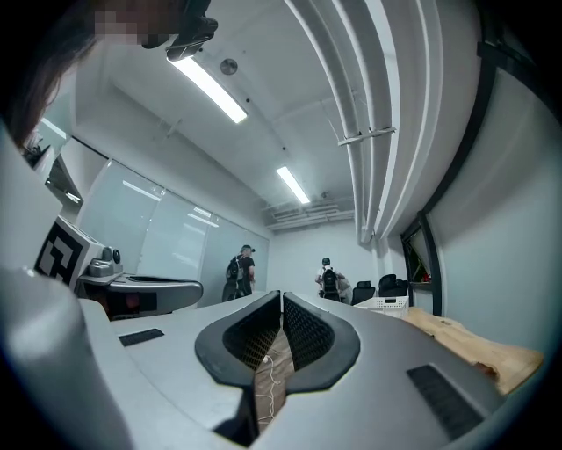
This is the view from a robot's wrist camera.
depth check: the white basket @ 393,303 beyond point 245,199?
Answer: no
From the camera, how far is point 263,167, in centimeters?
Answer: Somewhere near 284.5 centimeters.
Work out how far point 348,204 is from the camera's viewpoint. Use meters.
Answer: Point 348,204 sits about 3.372 meters away.
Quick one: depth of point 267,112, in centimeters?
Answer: 165.2 centimeters, roughly.
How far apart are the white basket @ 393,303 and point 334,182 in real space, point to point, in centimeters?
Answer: Roughly 282.8 centimeters in a straight line.
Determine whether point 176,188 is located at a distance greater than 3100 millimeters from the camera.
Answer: no
